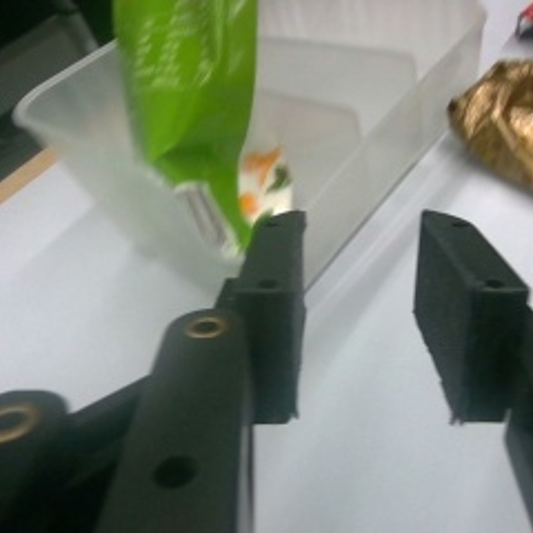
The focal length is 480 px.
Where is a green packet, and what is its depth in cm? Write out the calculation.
Position in the image: (185, 38)
Opposite edges: (136, 134), (252, 113)
Span in the image = sqrt((252 - 136)**2 + (134 - 113)**2) = 118 px
Physical span ~ 4.8 cm
Distance from the camera = focal length * physical span / span in the image = 480 * 4.8 / 118 = 19.5 cm
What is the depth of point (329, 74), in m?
0.34
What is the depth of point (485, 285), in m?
0.08
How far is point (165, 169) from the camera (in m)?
0.18
